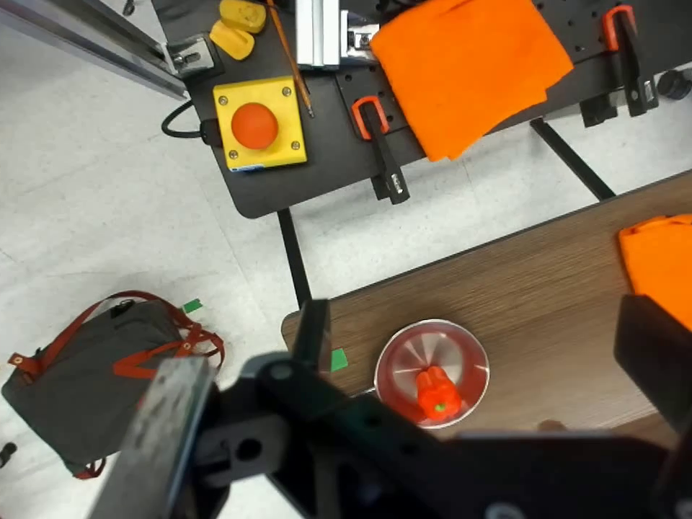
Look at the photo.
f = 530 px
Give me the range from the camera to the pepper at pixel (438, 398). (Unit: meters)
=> Close to 0.612 m.
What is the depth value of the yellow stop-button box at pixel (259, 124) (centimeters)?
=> It's 46.5 cm away.
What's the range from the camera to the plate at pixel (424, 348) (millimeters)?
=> Close to 646 mm.
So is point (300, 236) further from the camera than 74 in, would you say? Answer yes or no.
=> no
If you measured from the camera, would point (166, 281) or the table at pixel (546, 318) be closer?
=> It's the table at pixel (546, 318).
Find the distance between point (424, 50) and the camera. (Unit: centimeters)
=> Roughly 52.7 cm.
